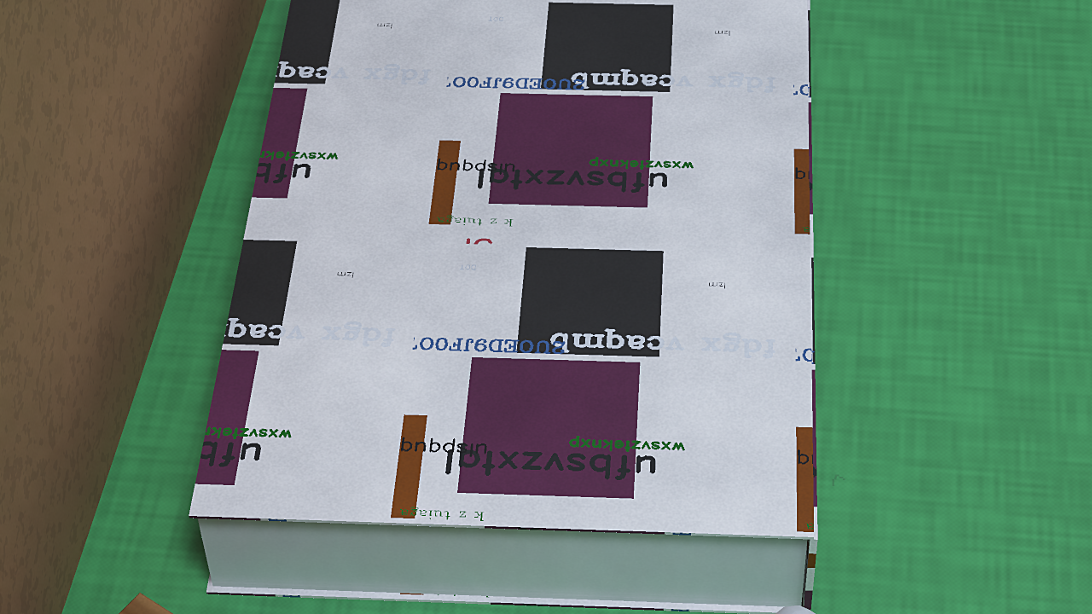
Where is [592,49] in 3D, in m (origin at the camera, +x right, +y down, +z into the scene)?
(0.014, -0.080, 0.754)

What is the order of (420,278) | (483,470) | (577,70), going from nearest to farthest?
(483,470)
(420,278)
(577,70)

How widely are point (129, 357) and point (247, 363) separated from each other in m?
0.049

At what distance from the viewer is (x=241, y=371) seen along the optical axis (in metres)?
0.671

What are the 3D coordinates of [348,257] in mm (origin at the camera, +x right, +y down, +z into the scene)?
(-57, -14, 698)

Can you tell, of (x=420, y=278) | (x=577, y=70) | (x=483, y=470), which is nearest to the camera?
(x=483, y=470)

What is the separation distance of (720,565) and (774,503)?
23 millimetres

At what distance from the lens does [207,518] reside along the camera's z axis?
0.639 m

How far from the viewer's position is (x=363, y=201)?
0.713 metres

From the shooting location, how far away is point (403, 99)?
74.2cm

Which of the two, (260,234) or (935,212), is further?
(935,212)

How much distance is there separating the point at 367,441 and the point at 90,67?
12.4 centimetres

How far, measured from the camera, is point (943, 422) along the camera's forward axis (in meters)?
0.698

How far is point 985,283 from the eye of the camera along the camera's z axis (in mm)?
733

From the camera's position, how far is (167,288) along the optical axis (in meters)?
0.738

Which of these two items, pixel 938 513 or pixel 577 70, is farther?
pixel 577 70

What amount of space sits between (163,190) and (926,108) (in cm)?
24.6

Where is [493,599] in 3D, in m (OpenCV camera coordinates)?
(-0.014, 0.080, 0.660)

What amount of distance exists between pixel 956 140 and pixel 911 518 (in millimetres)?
152

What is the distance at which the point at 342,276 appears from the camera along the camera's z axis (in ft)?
2.276

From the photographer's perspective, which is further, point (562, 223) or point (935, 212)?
point (935, 212)

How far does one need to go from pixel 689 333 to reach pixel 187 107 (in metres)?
0.177

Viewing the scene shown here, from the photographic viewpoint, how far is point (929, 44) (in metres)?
0.804
